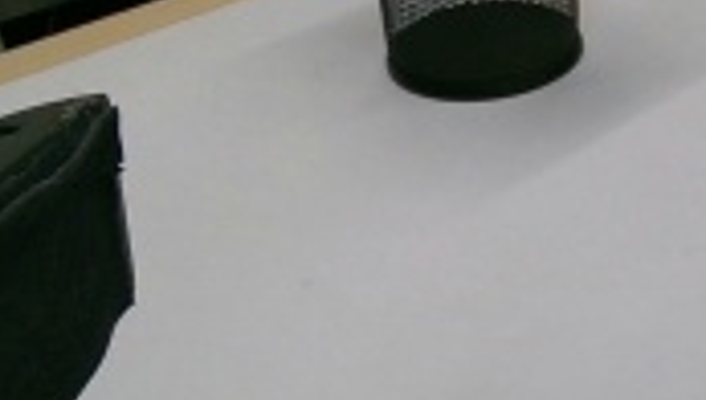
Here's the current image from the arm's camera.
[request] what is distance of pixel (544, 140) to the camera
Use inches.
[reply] 12.3 inches
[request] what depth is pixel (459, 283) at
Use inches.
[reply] 10.2 inches
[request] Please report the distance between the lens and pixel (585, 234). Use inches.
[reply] 10.5 inches
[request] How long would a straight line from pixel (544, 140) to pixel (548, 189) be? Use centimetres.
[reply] 3.1 centimetres
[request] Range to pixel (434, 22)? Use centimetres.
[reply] 33.4 centimetres
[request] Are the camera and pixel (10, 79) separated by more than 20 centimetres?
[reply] yes
